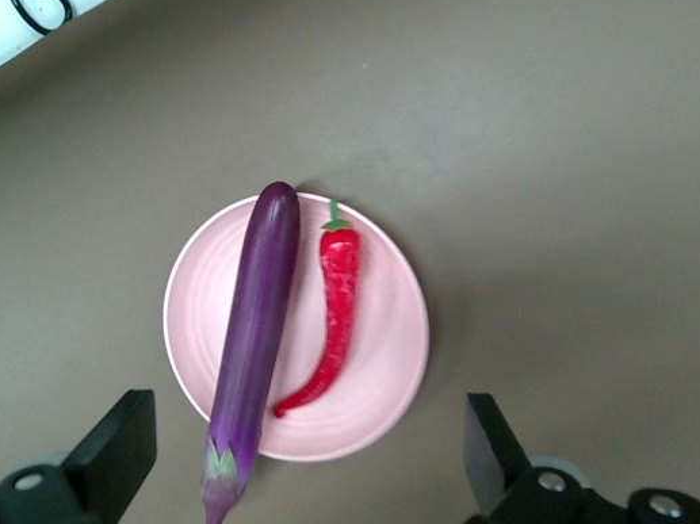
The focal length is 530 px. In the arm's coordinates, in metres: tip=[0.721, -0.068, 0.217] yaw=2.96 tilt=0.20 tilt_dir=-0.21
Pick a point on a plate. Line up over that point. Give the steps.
Plate: pixel (382, 279)
Going straight down, the gripper lands at: (391, 267)
Gap right in the picture: about -0.006 m
Gap up in the picture: about -0.009 m
Picture right, in the arm's axes = (cos(yaw), sin(yaw)) = (cos(2.96), sin(2.96)) = (-0.984, 0.181)
Picture up, in the arm's axes = (-sin(yaw), cos(yaw)) = (-0.181, -0.984)
Move = gap right * picture right + gap up * picture up = -0.006 * (-0.984, 0.181) + (-0.009) * (-0.181, -0.984) = (0.008, 0.008) m
New position = tip + move = (0.721, -0.068) + (0.008, 0.008) = (0.729, -0.060) m
Length of the move = sqrt(0.008^2 + 0.008^2) = 0.011 m
Lined up before the move (within 0.02 m)? 0.011 < 0.02, so yes
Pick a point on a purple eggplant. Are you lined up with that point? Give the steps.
Purple eggplant: pixel (255, 326)
Going straight down, the gripper lands at: (391, 267)
Gap right in the picture: about -0.085 m
Gap up in the picture: about -0.032 m
Picture right, in the arm's axes = (cos(yaw), sin(yaw)) = (cos(2.96), sin(2.96)) = (-0.984, 0.181)
Picture up, in the arm's axes = (-sin(yaw), cos(yaw)) = (-0.181, -0.984)
Move = gap right * picture right + gap up * picture up = -0.085 * (-0.984, 0.181) + (-0.032) * (-0.181, -0.984) = (0.089, 0.016) m
New position = tip + move = (0.721, -0.068) + (0.089, 0.016) = (0.810, -0.052) m
Length of the move = sqrt(0.089^2 + 0.016^2) = 0.090 m
Lined up (within 0.02 m)? 0.090 >= 0.02, so no
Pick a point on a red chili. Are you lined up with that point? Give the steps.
Red chili: pixel (335, 321)
Going straight down, the gripper lands at: (391, 267)
Gap right in the picture: about -0.037 m
Gap up in the picture: about -0.035 m
Picture right, in the arm's axes = (cos(yaw), sin(yaw)) = (cos(2.96), sin(2.96)) = (-0.984, 0.181)
Picture up, in the arm's axes = (-sin(yaw), cos(yaw)) = (-0.181, -0.984)
Move = gap right * picture right + gap up * picture up = -0.037 * (-0.984, 0.181) + (-0.035) * (-0.181, -0.984) = (0.043, 0.028) m
New position = tip + move = (0.721, -0.068) + (0.043, 0.028) = (0.764, -0.040) m
Length of the move = sqrt(0.043^2 + 0.028^2) = 0.051 m
Lined up (within 0.02 m)? 0.051 >= 0.02, so no
